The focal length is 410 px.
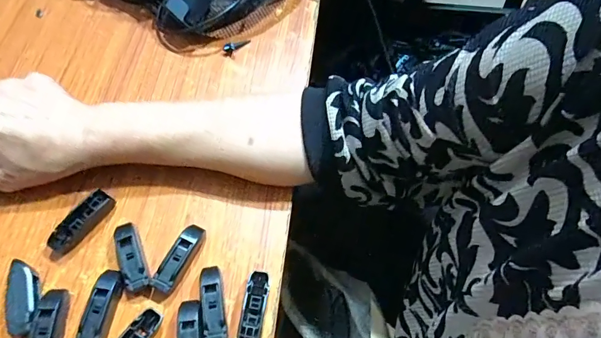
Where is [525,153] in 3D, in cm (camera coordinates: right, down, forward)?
(12.5, -0.9, 22.7)

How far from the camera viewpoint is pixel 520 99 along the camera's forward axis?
21.7 centimetres

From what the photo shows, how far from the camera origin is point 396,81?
0.303m

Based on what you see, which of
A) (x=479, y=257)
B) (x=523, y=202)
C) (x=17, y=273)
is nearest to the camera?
(x=523, y=202)

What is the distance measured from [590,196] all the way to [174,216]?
285mm

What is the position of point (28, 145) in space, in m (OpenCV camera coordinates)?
(-0.207, -0.018, 0.310)

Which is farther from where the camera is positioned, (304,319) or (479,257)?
(304,319)

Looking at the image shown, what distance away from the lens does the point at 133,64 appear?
0.409 m

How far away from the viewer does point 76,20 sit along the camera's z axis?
0.430 metres

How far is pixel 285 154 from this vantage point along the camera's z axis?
32.5 cm

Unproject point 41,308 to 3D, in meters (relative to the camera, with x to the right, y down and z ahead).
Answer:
(-0.185, 0.099, 0.291)

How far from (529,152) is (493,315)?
0.332ft

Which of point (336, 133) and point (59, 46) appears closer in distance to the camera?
point (336, 133)

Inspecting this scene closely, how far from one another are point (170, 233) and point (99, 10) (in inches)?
10.59

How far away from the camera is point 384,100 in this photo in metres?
0.296

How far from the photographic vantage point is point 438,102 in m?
0.257

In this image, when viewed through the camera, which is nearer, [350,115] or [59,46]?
[350,115]

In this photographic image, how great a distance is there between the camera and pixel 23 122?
1.020ft

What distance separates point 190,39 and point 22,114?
6.86 inches

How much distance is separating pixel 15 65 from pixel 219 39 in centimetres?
20.1

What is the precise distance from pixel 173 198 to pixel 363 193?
161 mm

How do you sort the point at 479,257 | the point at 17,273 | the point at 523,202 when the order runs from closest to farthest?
the point at 523,202 → the point at 479,257 → the point at 17,273

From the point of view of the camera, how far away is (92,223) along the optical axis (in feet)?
1.082
